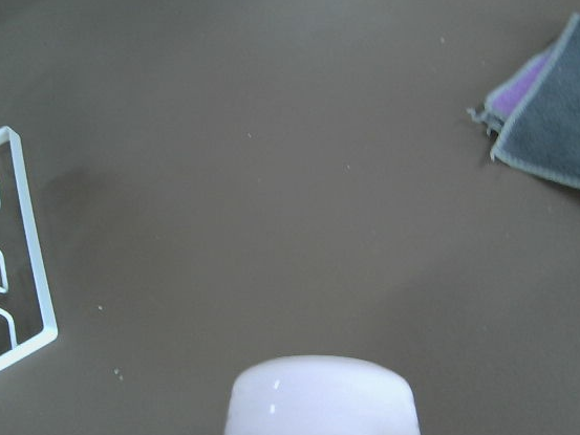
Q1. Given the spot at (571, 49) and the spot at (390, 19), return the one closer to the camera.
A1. The spot at (571, 49) is closer.

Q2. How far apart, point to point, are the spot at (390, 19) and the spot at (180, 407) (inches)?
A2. Roughly 15.2 inches in a straight line.

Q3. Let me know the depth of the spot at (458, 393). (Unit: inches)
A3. Estimated at 11.2 inches.

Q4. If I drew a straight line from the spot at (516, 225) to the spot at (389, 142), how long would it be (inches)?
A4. Approximately 4.5 inches.

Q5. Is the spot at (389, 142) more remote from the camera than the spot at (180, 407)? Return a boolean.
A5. True

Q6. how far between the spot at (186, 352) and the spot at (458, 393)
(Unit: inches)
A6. They're about 6.9 inches apart.

